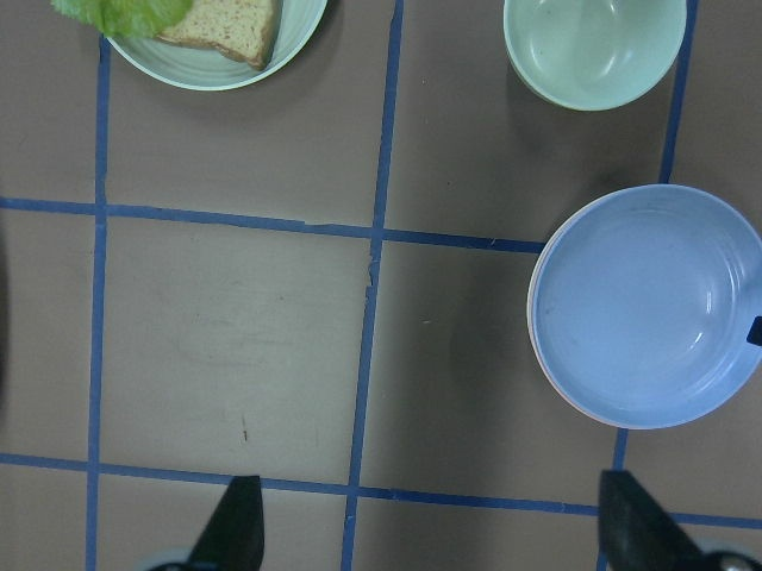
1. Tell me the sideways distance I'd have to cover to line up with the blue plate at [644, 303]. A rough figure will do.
right: 215 mm
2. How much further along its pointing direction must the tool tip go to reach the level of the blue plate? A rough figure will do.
331 mm
